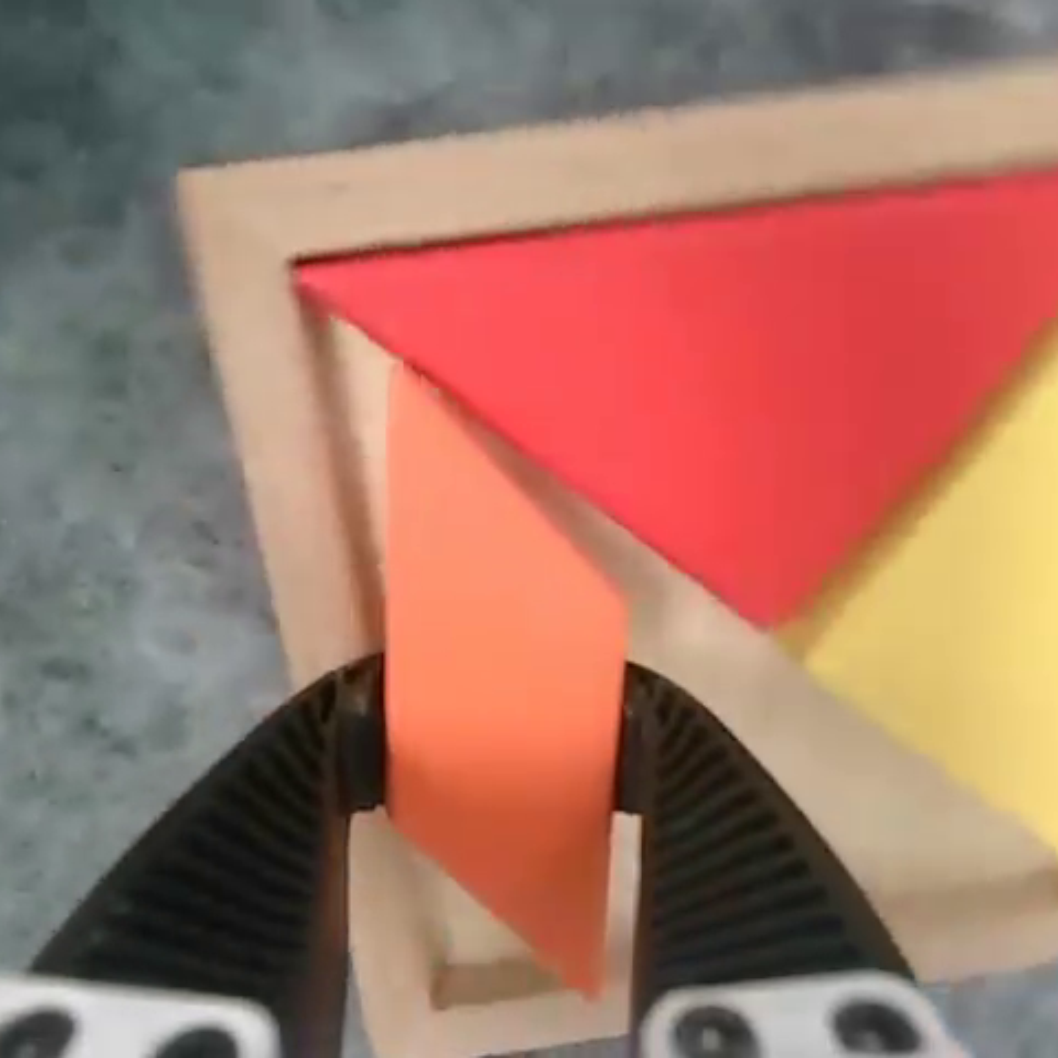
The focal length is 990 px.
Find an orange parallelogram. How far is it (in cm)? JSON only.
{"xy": [481, 594], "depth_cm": 10.9}
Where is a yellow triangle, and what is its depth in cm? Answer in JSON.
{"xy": [1015, 594], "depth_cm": 12.3}
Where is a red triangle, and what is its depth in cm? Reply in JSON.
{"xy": [746, 373], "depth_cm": 10.9}
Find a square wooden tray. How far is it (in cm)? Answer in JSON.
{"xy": [245, 373], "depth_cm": 10.4}
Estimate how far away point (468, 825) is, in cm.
11.2
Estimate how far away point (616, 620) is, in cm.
11.0
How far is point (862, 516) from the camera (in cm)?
11.7
